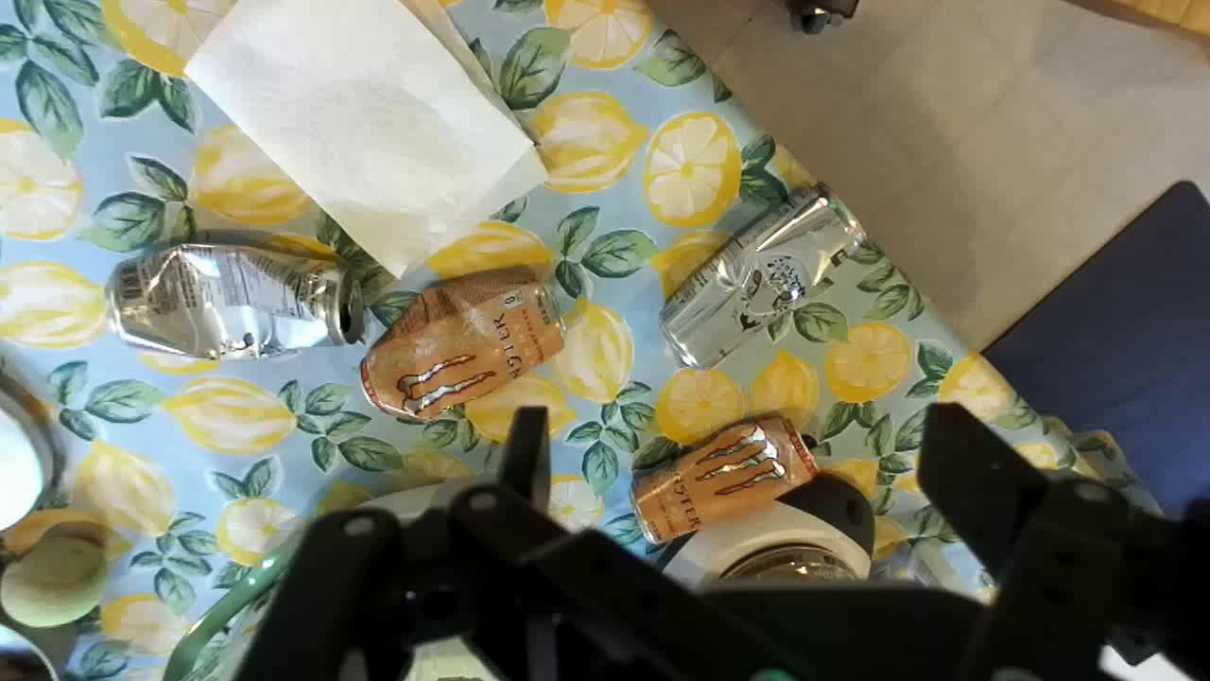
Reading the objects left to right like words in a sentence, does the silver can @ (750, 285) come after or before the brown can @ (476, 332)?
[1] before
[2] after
2
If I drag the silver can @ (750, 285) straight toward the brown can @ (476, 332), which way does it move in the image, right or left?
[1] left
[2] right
1
